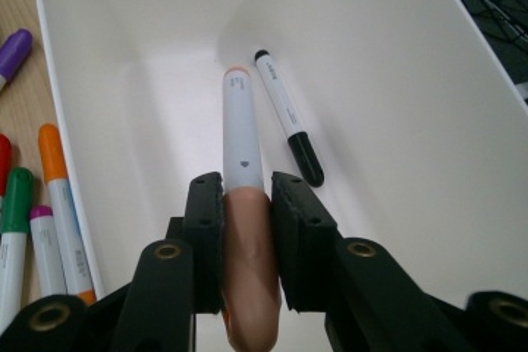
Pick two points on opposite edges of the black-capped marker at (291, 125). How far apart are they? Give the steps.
True size ≈ 13.4 cm
Endpoints: (259, 50), (318, 187)
Apparent size = √((318 − 259)² + (187 − 50)²) = 149 px
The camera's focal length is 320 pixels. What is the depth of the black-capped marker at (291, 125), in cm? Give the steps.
Distance = focal length × true size / apparent size = 320 × 13.4 / 149 = 28.8 cm
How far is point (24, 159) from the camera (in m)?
0.238
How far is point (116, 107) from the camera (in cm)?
25.6
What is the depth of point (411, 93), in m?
0.185
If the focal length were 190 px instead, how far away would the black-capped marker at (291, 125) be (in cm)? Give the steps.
Distance = focal length × true size / apparent size = 190 × 13.4 / 149 = 17.1 cm
